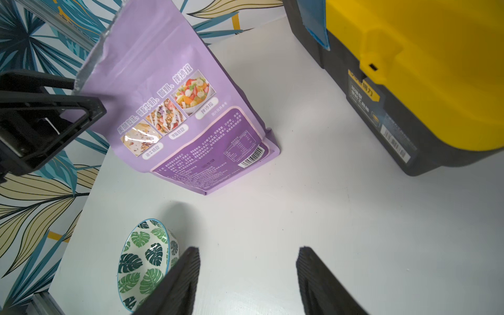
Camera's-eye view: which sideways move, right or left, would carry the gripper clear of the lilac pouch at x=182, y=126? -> right
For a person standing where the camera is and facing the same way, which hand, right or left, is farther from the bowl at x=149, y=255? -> right
